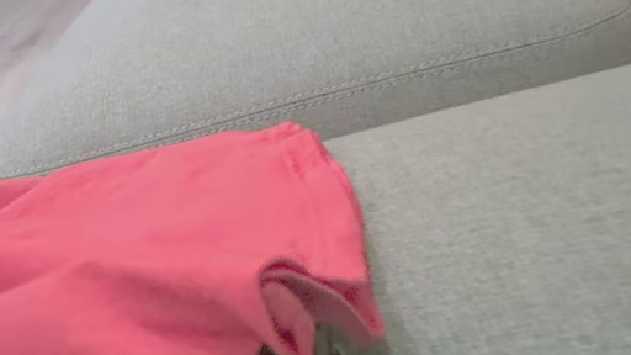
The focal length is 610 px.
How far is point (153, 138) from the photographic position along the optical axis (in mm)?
452

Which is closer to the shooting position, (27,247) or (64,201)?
(27,247)

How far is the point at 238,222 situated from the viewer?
21.7 cm

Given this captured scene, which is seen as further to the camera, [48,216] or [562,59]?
[562,59]

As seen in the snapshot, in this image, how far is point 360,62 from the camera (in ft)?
1.459

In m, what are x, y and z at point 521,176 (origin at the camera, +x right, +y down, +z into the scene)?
(0.073, 0.000, 0.221)

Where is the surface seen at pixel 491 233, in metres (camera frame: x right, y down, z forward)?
(0.055, 0.018, 0.193)

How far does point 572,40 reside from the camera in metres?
0.431

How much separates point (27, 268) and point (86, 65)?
0.375 m

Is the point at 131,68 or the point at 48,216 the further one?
the point at 131,68

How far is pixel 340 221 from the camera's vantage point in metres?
0.198

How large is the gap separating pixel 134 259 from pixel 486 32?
1.135 feet

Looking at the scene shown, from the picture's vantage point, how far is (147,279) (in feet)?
0.489

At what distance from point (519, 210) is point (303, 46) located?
0.294m

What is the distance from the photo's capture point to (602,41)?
433mm

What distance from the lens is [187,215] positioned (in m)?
0.237

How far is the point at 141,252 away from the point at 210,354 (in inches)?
1.67

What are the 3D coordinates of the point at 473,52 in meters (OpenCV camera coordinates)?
(0.106, -0.082, 0.434)

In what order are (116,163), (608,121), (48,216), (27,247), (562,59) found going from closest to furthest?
(27,247) < (608,121) < (48,216) < (116,163) < (562,59)

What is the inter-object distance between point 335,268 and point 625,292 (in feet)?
0.252

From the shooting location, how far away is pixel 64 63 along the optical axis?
57.3 cm

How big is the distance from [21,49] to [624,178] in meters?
2.354

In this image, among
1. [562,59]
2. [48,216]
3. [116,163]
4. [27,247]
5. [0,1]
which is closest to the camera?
[27,247]
